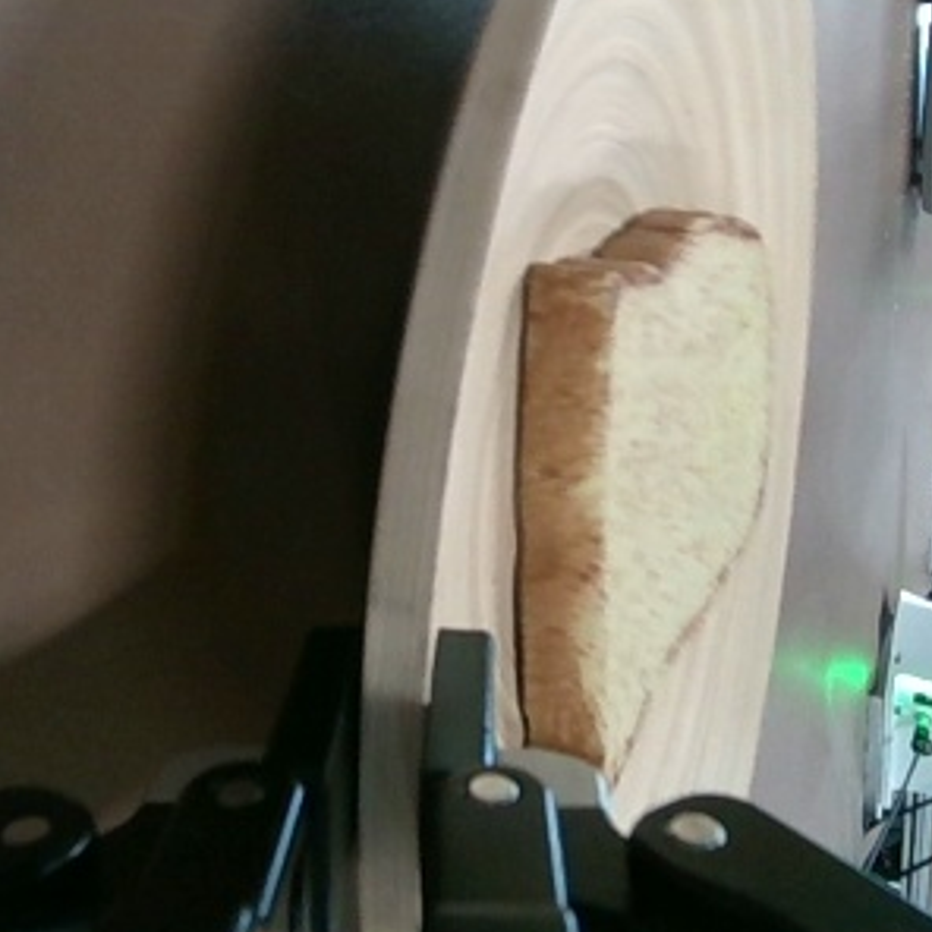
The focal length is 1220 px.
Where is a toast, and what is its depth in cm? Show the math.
Pixel: (675, 432)
Opposite edges: (631, 751), (649, 213)
Span in pixels = √((649 − 631)² + (751 − 213)²) = 538 px
True span ≈ 12.5 cm
Depth = focal length × true span / span in pixels = 1220 × 12.5 / 538 = 28.3 cm
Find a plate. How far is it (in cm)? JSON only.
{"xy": [625, 51], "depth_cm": 26.8}
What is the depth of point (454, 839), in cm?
11.2
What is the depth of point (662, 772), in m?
0.324
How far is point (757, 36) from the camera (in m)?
0.329
